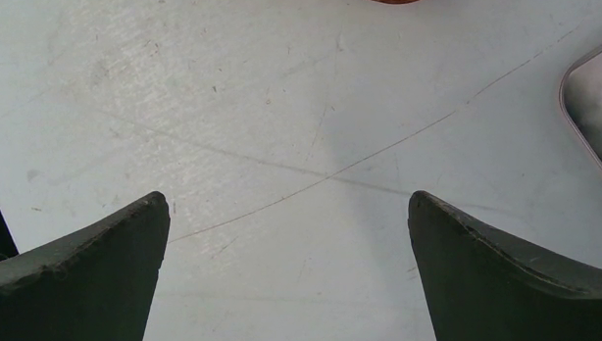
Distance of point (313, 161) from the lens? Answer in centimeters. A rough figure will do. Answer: 24 cm
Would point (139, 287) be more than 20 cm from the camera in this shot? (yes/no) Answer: No
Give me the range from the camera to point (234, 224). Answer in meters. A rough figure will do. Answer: 0.25 m
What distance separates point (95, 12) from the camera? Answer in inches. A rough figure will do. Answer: 10 in
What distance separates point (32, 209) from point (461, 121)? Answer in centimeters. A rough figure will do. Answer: 27 cm
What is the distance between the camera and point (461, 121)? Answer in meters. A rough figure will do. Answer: 0.23 m
